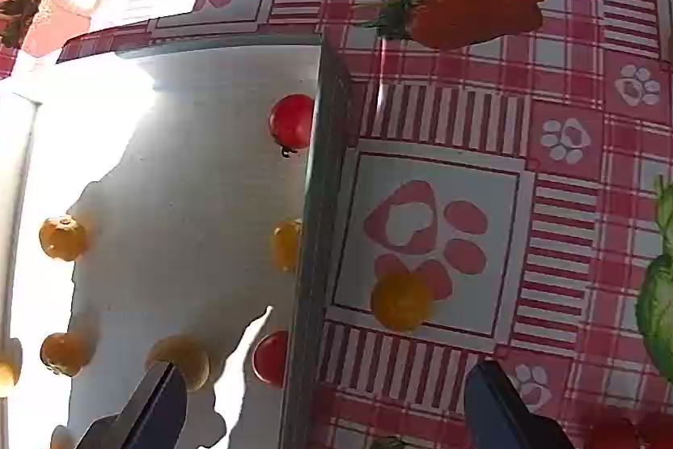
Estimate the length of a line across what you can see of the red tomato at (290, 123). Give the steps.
True size ≈ 2.3 cm
Opposite edges: (287, 153), (293, 94)
Size in the image = √((293 − 287)² + (153 − 94)²) = 59 px
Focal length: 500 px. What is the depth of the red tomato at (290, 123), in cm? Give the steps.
Distance = focal length × true size / size in the image = 500 × 2.3 / 59 = 19.5 cm
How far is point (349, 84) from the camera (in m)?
0.20
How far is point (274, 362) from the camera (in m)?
0.18
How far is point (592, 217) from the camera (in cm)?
16.3
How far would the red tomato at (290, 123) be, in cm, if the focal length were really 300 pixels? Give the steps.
Distance = focal length × true size / size in the image = 300 × 2.3 / 59 = 11.7 cm
